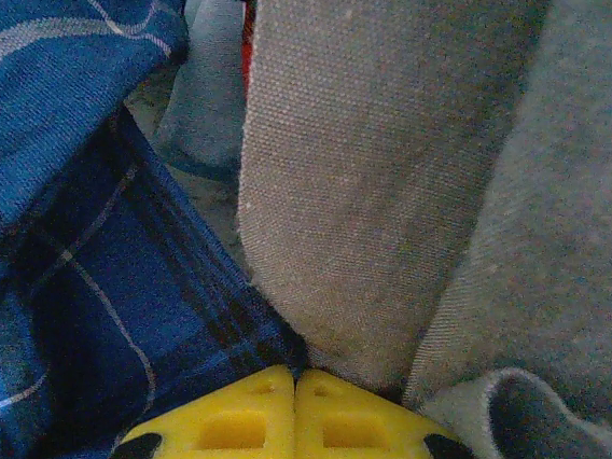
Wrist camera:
> Length of the straight line joining the surface at (265, 428) and the surface at (247, 381) in mm?
16
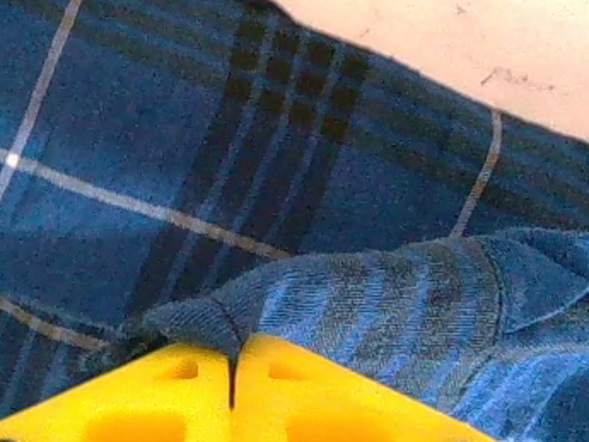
> Length of the straight line joining the surface at (17, 335) and the surface at (552, 319) in mm?
146
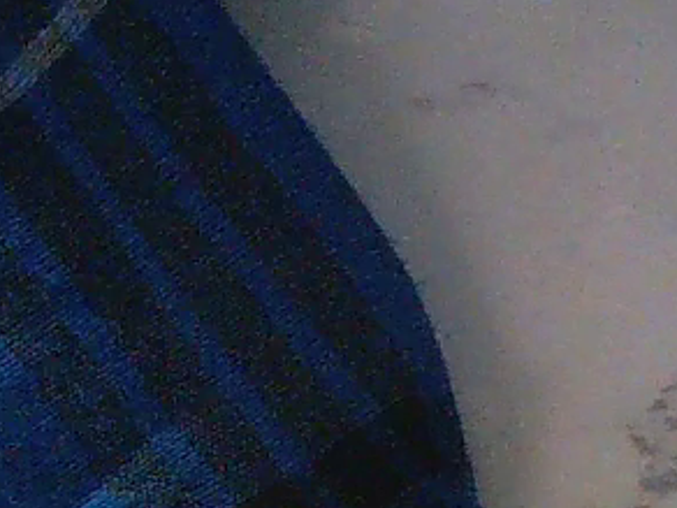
> Length of the straight line joining the surface at (471, 309) and the surface at (33, 193) in mm?
43
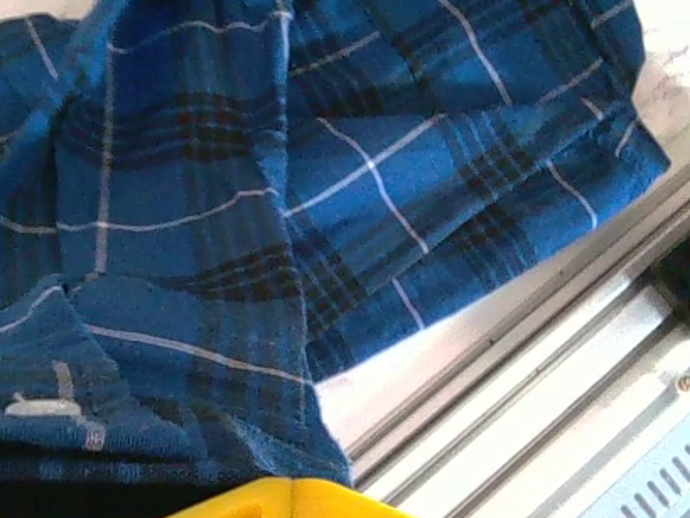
> Length of the straight line joining the surface at (441, 157) and the surface at (368, 75) in mm?
69
